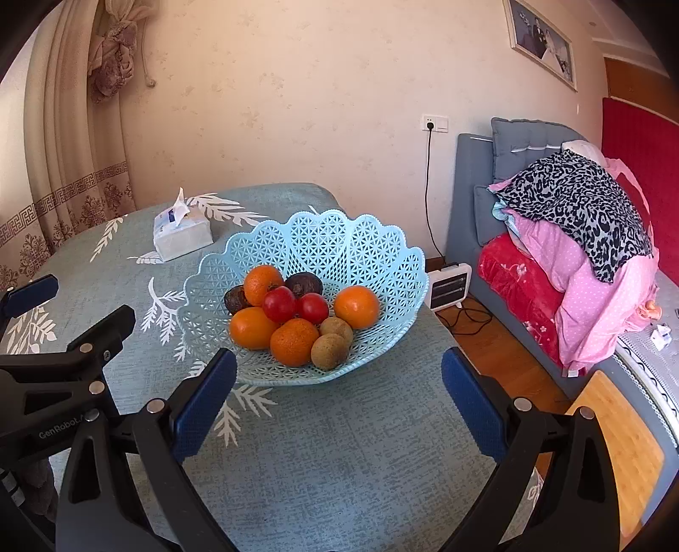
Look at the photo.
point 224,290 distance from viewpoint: 10.0 inches
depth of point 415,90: 40.3 inches
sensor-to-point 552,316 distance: 31.6 inches
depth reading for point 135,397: 6.4 inches
